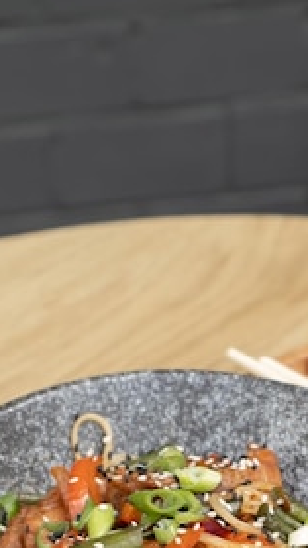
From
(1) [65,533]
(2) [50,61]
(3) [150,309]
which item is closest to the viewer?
(1) [65,533]

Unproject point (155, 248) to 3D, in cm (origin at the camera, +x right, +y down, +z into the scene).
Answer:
(0, -3, 168)

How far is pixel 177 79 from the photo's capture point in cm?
260

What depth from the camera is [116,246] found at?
169 cm

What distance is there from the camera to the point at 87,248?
169cm

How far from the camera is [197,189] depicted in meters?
2.67

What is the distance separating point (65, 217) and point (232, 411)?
1544 millimetres

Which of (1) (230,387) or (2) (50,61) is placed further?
(2) (50,61)

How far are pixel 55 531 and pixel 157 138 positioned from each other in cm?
166

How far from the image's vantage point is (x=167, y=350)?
145 centimetres

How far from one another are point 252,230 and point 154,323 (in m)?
0.26

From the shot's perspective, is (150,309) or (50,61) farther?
(50,61)

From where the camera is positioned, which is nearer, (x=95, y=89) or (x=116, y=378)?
(x=116, y=378)

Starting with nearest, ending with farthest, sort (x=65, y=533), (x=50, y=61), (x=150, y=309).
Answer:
1. (x=65, y=533)
2. (x=150, y=309)
3. (x=50, y=61)

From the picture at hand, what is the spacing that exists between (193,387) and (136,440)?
0.05 metres

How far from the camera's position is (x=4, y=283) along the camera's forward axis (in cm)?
161

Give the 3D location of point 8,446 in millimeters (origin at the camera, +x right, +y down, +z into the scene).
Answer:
(-98, 117, 1077)

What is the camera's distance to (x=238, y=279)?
1.60 m

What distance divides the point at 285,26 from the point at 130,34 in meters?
0.26

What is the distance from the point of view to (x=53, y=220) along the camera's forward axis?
264 cm

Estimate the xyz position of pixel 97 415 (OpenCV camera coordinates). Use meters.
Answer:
(-0.04, 0.10, 1.11)

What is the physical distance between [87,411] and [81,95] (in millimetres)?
1507

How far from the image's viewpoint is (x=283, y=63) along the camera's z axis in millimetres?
2633
